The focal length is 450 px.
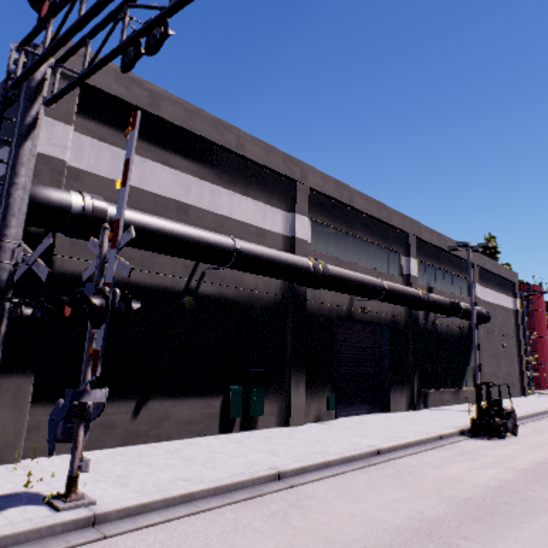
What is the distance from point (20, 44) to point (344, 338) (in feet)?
59.5

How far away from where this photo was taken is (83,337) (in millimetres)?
11972

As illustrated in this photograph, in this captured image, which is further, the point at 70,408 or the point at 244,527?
the point at 244,527

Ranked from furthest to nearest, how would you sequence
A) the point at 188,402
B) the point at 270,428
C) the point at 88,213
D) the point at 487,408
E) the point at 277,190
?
the point at 487,408
the point at 277,190
the point at 270,428
the point at 188,402
the point at 88,213

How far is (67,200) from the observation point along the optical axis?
10.3 m

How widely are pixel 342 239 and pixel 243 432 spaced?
10.6m

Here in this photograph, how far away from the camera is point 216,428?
15.5m

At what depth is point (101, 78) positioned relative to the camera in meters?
12.4

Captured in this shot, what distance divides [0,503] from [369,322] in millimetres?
18669

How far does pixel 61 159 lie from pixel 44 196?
1954 millimetres

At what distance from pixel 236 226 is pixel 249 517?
392 inches

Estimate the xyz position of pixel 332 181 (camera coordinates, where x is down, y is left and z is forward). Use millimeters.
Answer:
(-4515, -2717, 21721)

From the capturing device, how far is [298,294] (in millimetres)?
19123

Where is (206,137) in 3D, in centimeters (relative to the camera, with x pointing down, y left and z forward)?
(-488, 242, 1549)

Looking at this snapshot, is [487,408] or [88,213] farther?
[487,408]

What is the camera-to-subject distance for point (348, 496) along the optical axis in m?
11.3

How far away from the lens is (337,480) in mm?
12511

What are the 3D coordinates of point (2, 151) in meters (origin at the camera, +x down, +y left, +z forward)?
(-3.86, 8.57, 13.15)

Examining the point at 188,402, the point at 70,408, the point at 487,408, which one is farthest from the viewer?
the point at 487,408

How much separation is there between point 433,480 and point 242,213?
10.2 metres

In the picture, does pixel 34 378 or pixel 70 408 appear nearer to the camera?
pixel 70 408

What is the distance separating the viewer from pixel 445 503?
452 inches

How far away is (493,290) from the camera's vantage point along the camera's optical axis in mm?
40153
